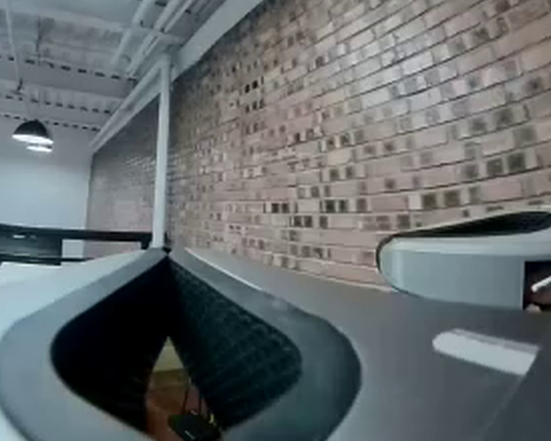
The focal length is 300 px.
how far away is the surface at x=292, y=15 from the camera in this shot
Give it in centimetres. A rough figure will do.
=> 130 cm
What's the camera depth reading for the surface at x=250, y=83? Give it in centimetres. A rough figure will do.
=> 161 cm
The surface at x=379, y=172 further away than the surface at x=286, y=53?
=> no
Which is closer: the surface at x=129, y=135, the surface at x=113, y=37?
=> the surface at x=113, y=37
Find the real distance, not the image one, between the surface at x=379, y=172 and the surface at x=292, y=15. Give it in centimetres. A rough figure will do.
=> 87 cm
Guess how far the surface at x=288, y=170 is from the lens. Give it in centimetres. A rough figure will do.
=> 144 cm
